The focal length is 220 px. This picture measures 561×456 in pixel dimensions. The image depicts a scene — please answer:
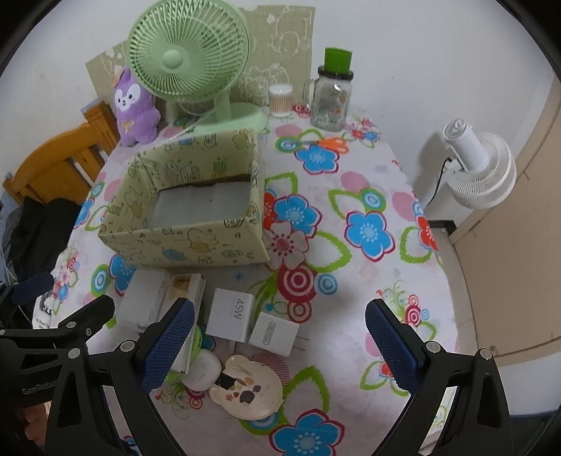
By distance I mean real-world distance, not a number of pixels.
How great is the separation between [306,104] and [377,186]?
322mm

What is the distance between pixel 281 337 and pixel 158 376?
0.161 m

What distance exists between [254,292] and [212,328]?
0.069 m

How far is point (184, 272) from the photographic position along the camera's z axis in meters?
0.273

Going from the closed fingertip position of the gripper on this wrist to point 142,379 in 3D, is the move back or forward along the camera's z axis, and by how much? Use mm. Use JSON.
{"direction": "back", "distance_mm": 75}

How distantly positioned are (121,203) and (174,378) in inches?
8.97

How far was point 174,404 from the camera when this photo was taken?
186 millimetres

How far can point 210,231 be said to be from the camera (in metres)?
0.193

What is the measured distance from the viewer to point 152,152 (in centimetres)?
26.3

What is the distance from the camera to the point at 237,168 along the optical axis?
0.311 metres

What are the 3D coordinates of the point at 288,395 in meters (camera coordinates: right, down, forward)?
(0.011, 0.176, 0.199)

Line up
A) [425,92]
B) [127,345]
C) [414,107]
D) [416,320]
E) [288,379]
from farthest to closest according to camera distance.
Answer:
[414,107], [425,92], [416,320], [288,379], [127,345]

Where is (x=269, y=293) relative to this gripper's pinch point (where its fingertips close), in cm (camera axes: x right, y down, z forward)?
(-1.2, 2.8, 13.1)

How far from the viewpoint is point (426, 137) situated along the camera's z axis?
56.0 centimetres

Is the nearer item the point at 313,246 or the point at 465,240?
the point at 313,246

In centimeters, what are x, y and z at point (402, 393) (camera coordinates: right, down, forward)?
(15.5, 19.3, 18.7)

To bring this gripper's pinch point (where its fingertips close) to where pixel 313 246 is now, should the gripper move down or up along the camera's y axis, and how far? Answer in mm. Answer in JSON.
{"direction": "up", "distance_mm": 29}

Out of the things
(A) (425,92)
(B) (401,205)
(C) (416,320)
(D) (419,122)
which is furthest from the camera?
(D) (419,122)

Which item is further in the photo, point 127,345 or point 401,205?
point 401,205

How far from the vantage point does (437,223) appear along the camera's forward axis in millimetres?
1105

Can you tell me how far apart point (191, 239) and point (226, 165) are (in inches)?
5.90

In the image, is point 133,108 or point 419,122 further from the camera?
point 419,122

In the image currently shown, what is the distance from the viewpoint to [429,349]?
0.061 m

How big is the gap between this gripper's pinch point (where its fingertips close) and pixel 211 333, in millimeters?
129

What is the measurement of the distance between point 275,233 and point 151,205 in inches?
8.13

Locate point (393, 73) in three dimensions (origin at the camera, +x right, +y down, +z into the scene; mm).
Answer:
(308, -447, 389)

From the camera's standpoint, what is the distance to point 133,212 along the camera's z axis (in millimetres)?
255
